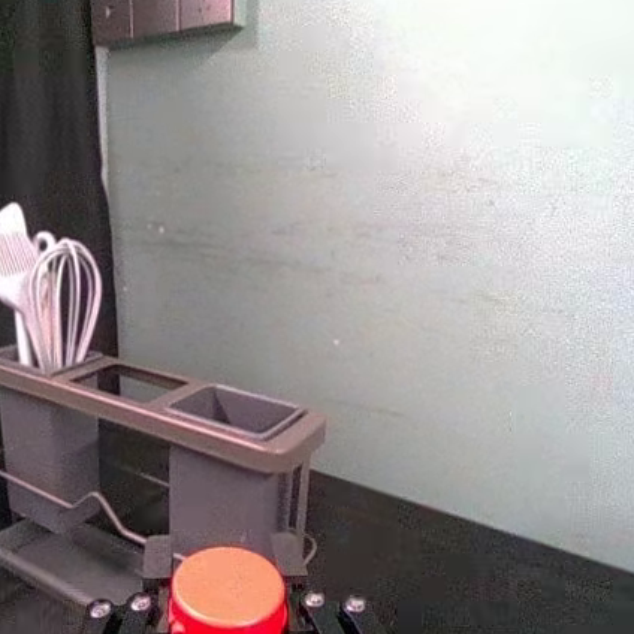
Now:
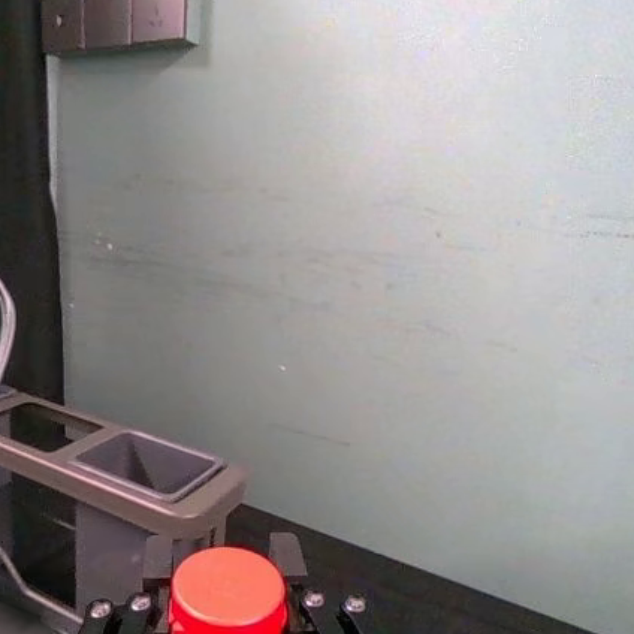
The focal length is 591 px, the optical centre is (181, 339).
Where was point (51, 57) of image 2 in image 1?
[100, 48]
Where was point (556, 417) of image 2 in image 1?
[617, 381]
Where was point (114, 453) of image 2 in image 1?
[202, 403]
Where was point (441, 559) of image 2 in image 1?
[499, 526]
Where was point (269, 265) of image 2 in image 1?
[320, 241]
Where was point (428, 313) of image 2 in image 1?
[481, 282]
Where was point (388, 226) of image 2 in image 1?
[439, 197]
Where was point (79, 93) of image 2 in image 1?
[128, 82]
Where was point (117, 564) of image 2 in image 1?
[210, 501]
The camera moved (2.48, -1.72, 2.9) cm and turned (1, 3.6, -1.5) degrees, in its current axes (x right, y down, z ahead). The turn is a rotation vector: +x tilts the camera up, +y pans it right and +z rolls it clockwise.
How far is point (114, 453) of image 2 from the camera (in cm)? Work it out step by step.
In image 1: (202, 403)
Lens distortion: small
With the camera's turn undone = (202, 403) rotated by (-1, -3.6, 1.5) degrees = (163, 413)
Shift in x = 163 - 114 = 49 px
Pixels from centre = 163 - 181 = -18 px
Depth = (focal length * move right - pixels from centre * move ahead) / shift = (591 * 2.48 - (-18) * 2.9) / 49 = (1465.68 - (-52.2)) / 49 = 1517.88 / 49 = 31.0 cm
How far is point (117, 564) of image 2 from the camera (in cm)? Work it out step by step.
In image 1: (210, 501)
Lens distortion: small
With the camera's turn undone = (210, 501) rotated by (-1, -3.6, 1.5) degrees = (168, 512)
Shift in y = 512 - 564 = -52 px
Pixels from centre = 512 - 339 = 173 px
Depth = (focal length * move down - pixels from centre * move ahead) / shift = (591 * (-1.72) - 173 * 2.9) / (-52) = (-1016.52 - 501.7) / (-52) = -1518.22 / (-52) = 29.2 cm
